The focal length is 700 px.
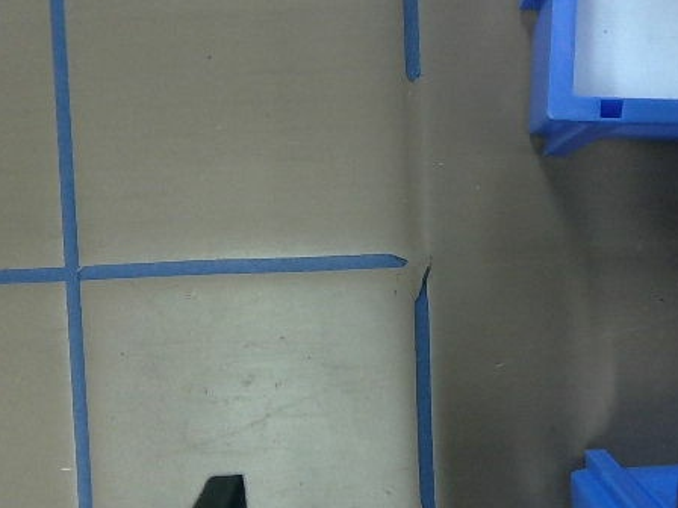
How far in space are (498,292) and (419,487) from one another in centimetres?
14.5

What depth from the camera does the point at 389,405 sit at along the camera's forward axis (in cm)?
47.7

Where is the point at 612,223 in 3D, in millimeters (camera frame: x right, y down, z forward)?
(182, -21, 457)

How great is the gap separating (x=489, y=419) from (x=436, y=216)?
0.469 feet

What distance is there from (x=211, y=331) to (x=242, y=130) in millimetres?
140

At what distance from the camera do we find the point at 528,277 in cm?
46.4

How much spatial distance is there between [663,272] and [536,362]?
0.104 meters

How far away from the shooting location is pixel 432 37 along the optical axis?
467 mm

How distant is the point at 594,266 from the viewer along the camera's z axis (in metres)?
0.459

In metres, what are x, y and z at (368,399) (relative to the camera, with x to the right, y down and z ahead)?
(0.020, 0.100, 0.479)

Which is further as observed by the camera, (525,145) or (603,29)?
(525,145)

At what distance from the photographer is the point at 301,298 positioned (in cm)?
48.2

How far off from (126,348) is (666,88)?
0.392 m

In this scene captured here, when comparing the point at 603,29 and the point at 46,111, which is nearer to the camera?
the point at 603,29

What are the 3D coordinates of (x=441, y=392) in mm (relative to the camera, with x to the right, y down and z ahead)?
(70, 95, 473)

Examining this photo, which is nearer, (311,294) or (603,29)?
(603,29)

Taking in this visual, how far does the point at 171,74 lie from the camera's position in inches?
19.23

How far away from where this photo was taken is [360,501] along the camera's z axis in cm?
48.1

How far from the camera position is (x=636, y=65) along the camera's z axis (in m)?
0.411

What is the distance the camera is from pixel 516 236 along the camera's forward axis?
46.4cm

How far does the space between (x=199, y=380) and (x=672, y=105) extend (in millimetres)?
345
